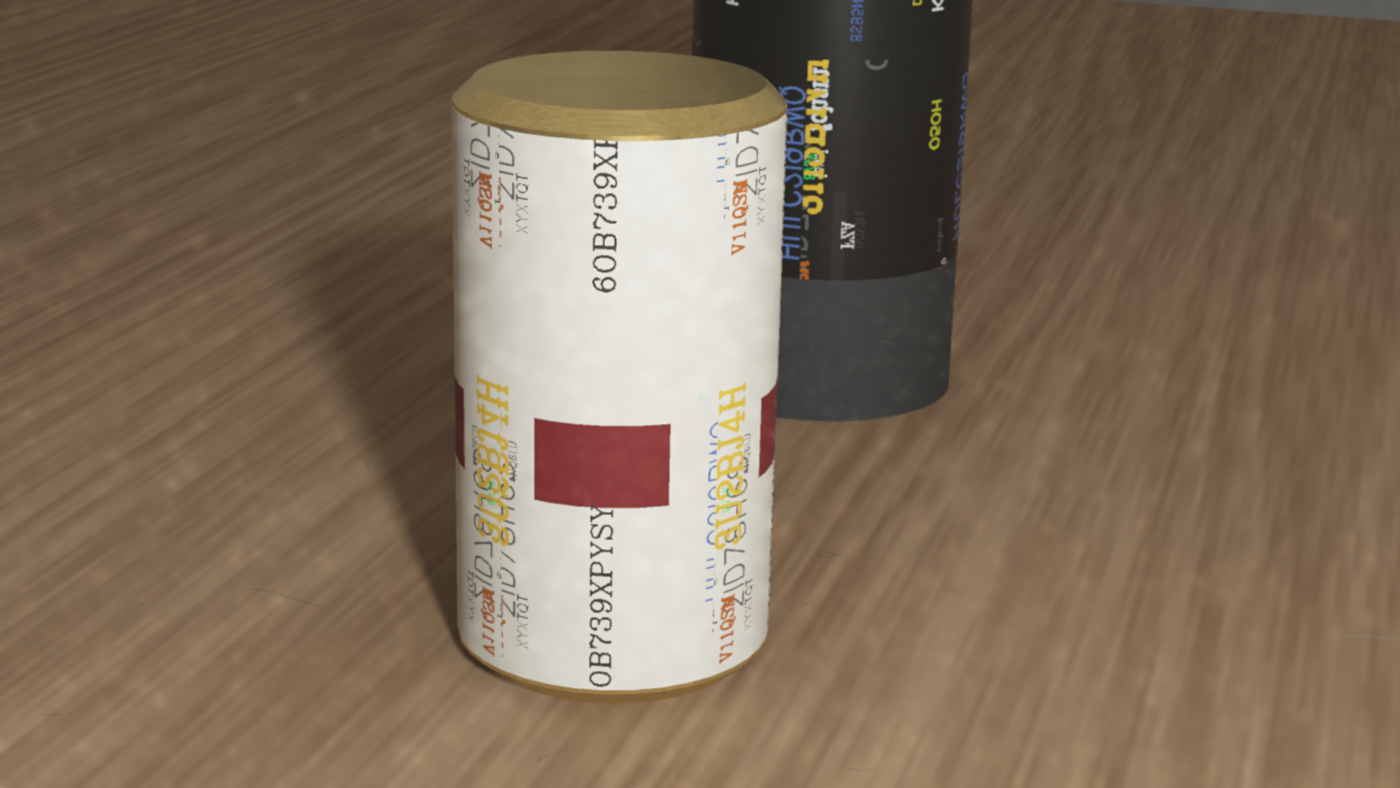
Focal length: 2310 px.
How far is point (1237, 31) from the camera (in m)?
1.221
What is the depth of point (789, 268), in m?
0.618
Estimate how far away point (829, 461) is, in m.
0.602
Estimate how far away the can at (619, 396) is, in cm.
46.8
